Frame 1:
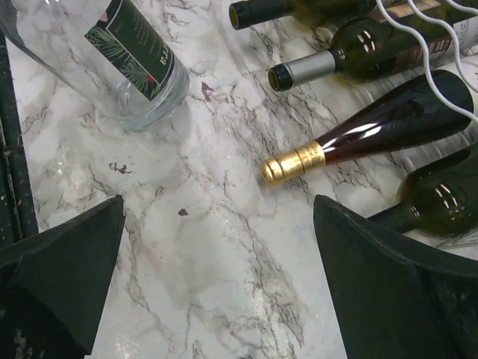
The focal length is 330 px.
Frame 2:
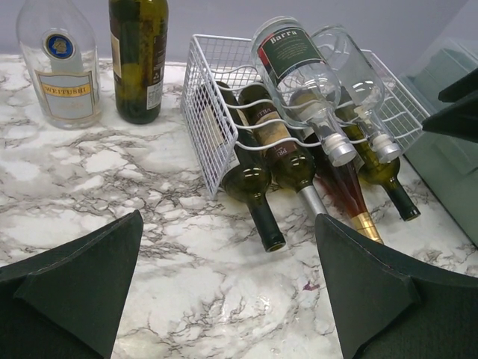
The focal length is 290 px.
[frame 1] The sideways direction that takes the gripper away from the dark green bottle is left.
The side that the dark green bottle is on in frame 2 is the left.
